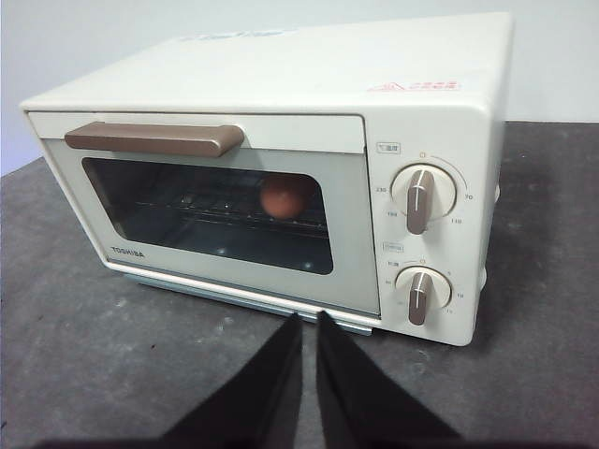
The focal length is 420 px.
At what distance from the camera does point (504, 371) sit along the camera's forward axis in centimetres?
31.0

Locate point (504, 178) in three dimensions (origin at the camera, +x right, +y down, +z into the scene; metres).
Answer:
(0.244, -0.056, 0.526)

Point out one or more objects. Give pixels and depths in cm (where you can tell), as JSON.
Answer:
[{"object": "wire rack", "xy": [216, 209]}, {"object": "tan handle", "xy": [151, 139], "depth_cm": 26.8}, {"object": "reddish-brown egg", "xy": [285, 196]}, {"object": "toaster oven", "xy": [282, 84], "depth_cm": 27.5}, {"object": "dark glass door", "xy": [188, 225]}, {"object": "dark grey table", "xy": [85, 375], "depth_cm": 36.4}]

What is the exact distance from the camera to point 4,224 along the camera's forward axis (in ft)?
2.039

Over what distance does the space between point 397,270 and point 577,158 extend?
0.399 m

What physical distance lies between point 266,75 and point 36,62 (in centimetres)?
79.3

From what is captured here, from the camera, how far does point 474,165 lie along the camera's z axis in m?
0.220

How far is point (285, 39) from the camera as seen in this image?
39.2 centimetres

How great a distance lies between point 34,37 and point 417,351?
0.919 metres

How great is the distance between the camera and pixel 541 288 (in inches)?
14.56

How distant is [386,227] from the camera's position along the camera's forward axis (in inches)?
10.49

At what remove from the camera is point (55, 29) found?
2.636 feet

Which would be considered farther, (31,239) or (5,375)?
(31,239)

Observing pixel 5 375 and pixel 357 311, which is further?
pixel 5 375

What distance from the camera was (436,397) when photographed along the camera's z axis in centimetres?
30.1

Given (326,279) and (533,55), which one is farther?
(533,55)

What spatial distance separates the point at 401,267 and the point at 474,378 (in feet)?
0.351

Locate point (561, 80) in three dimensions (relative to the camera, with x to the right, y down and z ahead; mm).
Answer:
(357, -200, 596)
